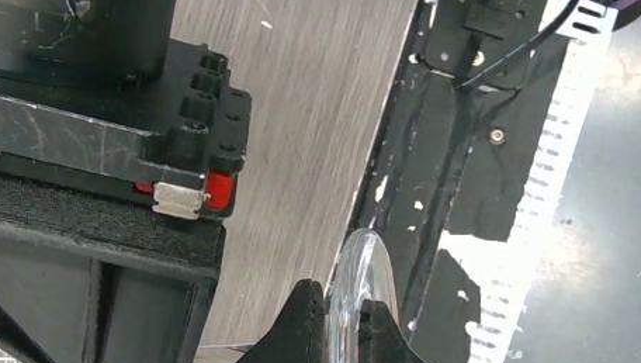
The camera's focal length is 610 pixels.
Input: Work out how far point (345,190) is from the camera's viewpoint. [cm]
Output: 43.4 cm
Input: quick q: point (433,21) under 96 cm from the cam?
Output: yes
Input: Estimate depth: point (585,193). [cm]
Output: 41.0 cm
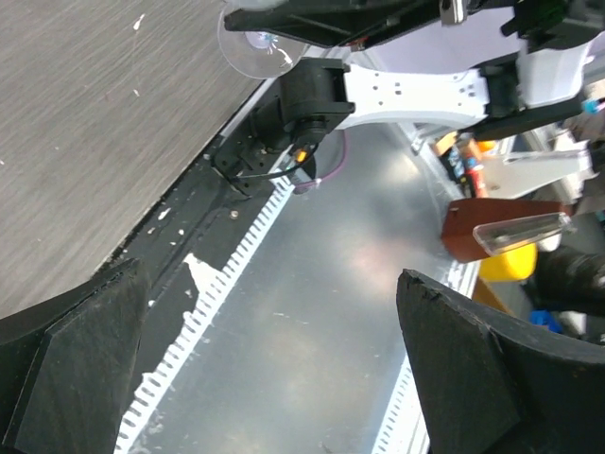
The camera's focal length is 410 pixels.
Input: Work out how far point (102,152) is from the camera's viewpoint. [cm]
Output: 42.0 cm
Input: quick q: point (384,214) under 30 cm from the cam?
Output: no
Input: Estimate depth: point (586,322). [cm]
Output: 333.1 cm
